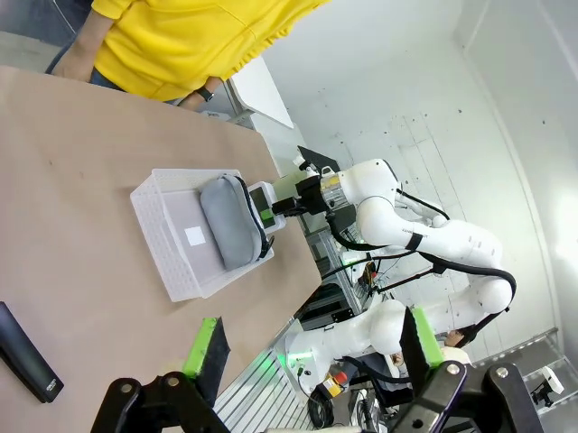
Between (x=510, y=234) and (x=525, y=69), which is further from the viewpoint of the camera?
(x=510, y=234)

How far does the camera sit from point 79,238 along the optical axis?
0.38 m

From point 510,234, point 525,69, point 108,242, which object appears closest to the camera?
point 108,242

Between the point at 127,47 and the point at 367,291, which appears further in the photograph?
the point at 367,291

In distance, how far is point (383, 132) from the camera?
2938 millimetres

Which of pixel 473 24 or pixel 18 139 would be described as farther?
pixel 473 24

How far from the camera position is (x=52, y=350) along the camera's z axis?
286mm

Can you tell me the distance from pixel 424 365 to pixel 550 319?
11.241 ft

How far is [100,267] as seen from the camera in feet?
1.31

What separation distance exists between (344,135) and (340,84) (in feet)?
1.78

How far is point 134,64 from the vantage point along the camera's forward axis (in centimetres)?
58.8

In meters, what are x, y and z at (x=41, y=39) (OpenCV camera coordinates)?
(-1.280, -0.943, 1.146)

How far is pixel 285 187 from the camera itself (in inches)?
39.61

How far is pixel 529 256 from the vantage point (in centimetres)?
242.6

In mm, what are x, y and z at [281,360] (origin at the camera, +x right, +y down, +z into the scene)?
(-26, 421, 935)

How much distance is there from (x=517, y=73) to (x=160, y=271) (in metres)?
2.88

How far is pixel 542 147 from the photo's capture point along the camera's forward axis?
2.06 meters

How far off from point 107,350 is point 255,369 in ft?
1.75

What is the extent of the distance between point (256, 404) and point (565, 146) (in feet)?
8.44

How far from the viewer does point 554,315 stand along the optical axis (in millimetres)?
2315

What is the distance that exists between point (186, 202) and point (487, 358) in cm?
316.1

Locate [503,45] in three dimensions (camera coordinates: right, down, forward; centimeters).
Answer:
(177.7, -146.5, 203.0)

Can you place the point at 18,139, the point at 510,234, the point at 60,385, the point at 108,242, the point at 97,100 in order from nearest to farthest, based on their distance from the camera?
1. the point at 60,385
2. the point at 18,139
3. the point at 108,242
4. the point at 97,100
5. the point at 510,234
